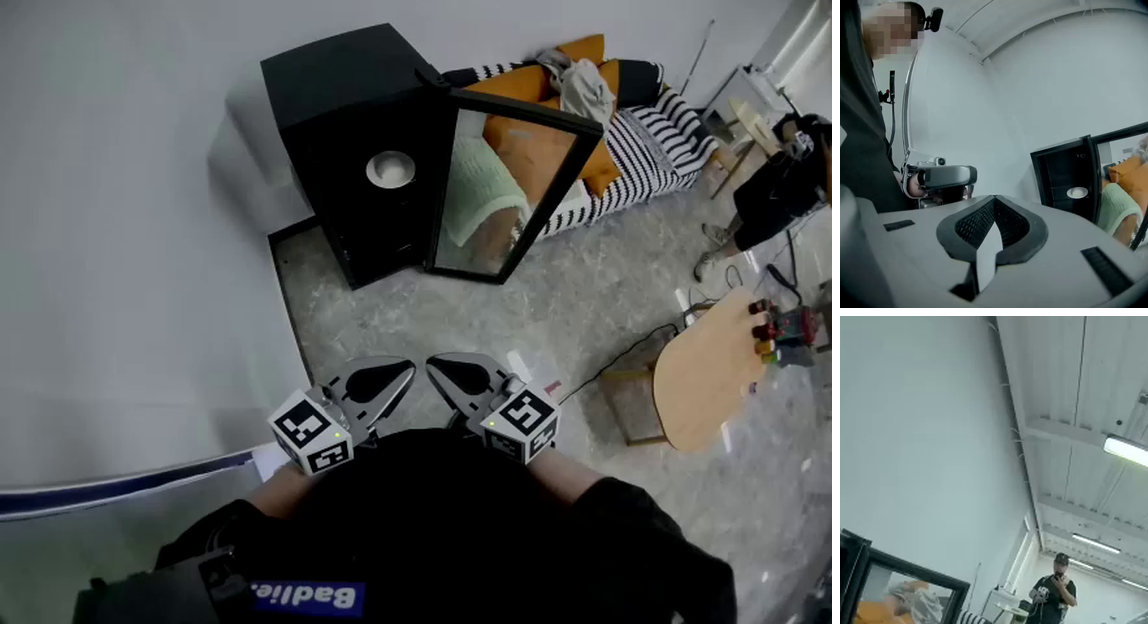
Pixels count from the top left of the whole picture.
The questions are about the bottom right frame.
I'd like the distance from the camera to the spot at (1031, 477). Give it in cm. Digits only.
331.5
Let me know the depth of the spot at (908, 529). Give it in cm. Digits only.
137.2
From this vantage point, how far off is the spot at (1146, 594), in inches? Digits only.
134.2
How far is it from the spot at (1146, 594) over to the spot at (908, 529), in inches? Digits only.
219.9
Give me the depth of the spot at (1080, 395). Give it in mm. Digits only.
1950
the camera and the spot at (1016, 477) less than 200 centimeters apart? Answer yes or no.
no
